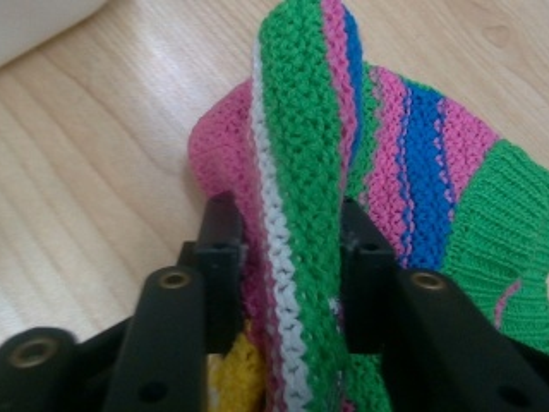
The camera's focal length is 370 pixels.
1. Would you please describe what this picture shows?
A black two-fingered gripper is holding a fold of a multicoloured striped knitted item above a light wood-grain surface, with part of a white object visible in the upper left corner.
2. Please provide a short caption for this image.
Gripper grasping a colourful striped knitted item
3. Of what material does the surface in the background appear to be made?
It appears to be made of light-coloured wood or a wood-effect laminate.
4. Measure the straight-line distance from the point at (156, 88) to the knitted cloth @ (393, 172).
8.0 centimeters
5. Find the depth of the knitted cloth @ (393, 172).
9.7 centimeters
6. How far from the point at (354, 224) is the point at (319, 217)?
1.1 centimeters
